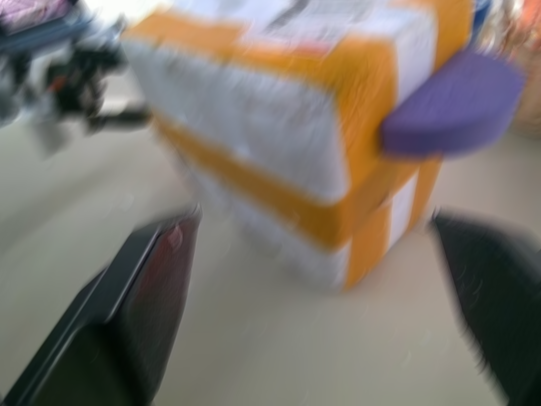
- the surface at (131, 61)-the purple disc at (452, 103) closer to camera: The purple disc at (452, 103)
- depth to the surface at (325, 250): 23 cm
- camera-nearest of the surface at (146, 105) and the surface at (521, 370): The surface at (521, 370)
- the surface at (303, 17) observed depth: 18 cm
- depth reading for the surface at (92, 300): 6 cm
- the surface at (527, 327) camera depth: 6 cm
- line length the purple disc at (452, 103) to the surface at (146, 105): 25 cm
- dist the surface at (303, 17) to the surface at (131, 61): 15 cm
